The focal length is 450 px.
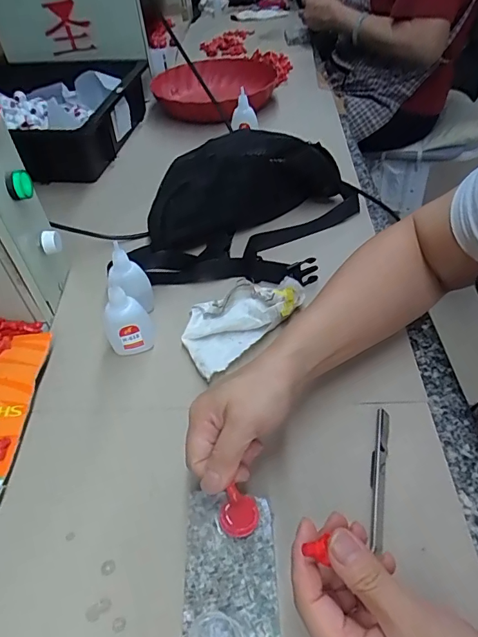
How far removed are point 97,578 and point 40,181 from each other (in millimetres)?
628

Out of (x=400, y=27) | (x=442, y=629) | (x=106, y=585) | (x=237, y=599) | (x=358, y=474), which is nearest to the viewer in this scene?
(x=442, y=629)

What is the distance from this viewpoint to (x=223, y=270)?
0.544 meters

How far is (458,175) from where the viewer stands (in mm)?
1313

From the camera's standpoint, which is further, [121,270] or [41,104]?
[41,104]

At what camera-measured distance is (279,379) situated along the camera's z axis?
33.5 cm

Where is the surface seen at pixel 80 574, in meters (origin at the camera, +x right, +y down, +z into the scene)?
(-0.114, 0.185, 0.328)

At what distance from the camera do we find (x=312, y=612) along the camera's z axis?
0.235 metres

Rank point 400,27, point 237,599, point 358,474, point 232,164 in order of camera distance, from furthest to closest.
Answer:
point 400,27
point 232,164
point 358,474
point 237,599

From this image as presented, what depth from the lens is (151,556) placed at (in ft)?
1.092

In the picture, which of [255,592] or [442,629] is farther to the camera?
[255,592]

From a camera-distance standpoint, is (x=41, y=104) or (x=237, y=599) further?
(x=41, y=104)

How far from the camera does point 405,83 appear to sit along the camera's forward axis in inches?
45.62

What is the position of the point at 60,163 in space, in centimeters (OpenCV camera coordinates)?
(-28.4, -24.6, 72.1)

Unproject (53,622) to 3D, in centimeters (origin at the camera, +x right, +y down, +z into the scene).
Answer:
(-12.5, 20.5, 30.6)

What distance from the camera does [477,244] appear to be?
34.4 centimetres

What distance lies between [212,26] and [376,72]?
32.25 inches

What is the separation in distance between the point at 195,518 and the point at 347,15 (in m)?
1.399

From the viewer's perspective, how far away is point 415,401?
15.99 inches

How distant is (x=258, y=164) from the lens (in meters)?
0.573

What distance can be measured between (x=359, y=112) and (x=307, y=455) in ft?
3.545

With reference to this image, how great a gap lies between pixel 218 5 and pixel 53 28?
106.5 cm

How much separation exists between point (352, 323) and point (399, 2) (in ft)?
3.268
